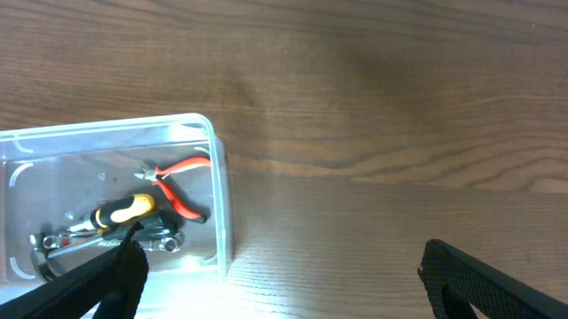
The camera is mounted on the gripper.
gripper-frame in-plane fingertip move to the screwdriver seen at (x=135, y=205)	left by 7 inches, then down by 4 inches
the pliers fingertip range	12 inches
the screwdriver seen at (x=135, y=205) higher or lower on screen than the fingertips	higher
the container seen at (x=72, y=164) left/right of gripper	left
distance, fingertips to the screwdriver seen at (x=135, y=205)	11 inches
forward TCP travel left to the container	10 inches
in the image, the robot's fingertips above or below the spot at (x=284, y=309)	above
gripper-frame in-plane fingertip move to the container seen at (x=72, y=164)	left by 11 inches, then down by 4 inches
